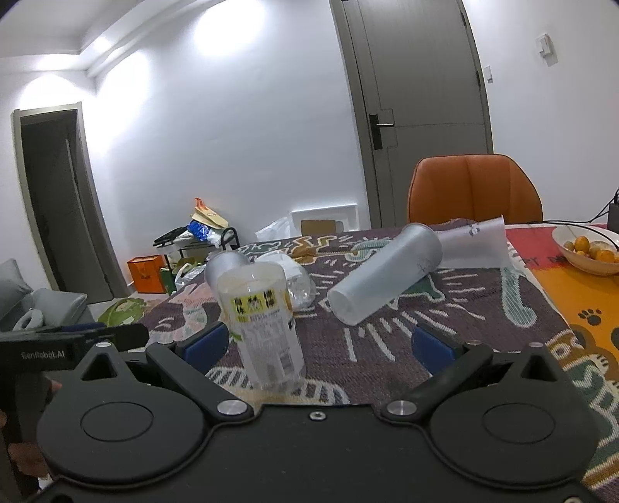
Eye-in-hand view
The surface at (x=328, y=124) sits 168.2 cm from the camera.
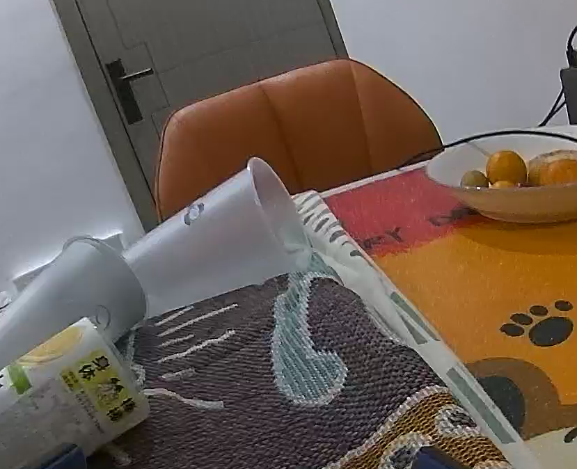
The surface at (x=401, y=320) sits 25.6 cm from the camera.
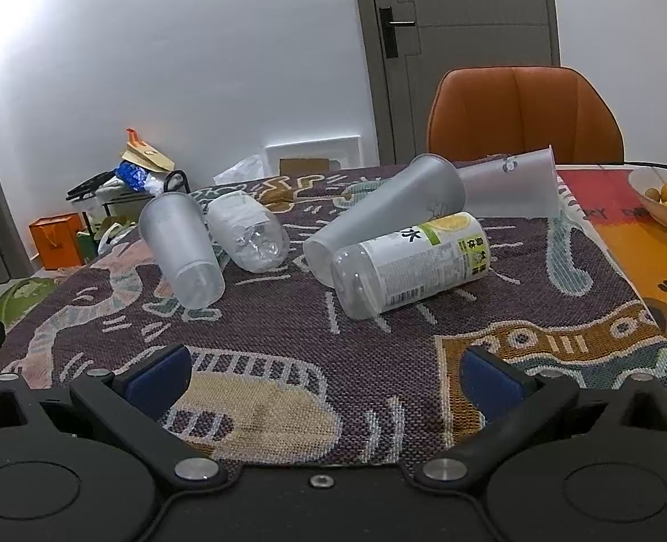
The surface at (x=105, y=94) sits 185.1 cm from the camera.
